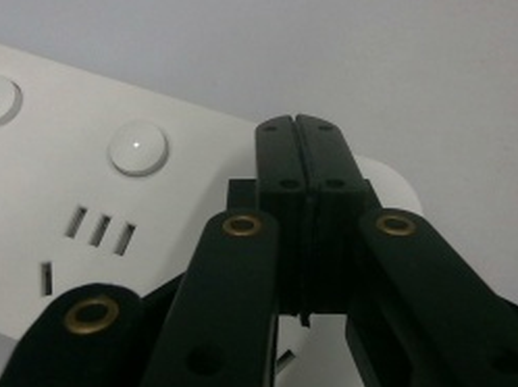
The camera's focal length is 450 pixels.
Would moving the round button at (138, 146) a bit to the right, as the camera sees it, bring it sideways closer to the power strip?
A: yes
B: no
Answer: B
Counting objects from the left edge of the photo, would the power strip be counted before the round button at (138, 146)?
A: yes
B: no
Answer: A
